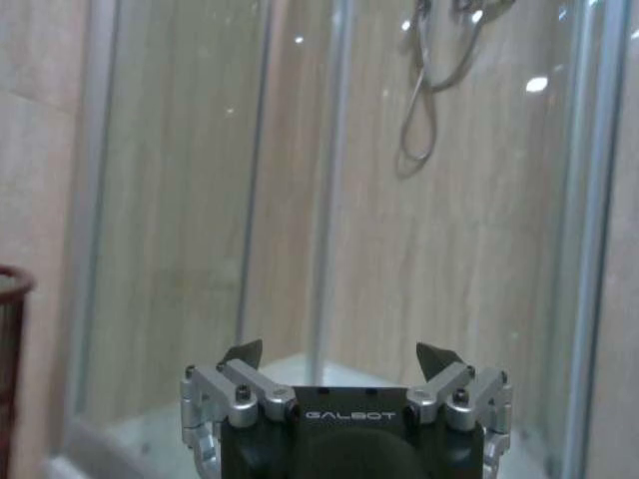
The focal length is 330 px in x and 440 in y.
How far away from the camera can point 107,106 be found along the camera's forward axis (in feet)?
2.04

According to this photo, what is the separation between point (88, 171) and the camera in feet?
2.01

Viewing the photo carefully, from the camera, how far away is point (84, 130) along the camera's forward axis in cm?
61.5

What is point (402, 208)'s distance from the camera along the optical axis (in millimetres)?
749

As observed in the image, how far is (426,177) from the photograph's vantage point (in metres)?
0.73

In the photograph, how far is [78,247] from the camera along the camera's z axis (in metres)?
0.61

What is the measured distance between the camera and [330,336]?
0.81 meters

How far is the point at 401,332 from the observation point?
2.439 ft

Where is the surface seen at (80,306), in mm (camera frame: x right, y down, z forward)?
(-460, 90, 608)

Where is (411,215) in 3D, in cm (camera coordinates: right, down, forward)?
(20.0, -4.9, 74.1)

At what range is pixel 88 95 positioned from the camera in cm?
61.7
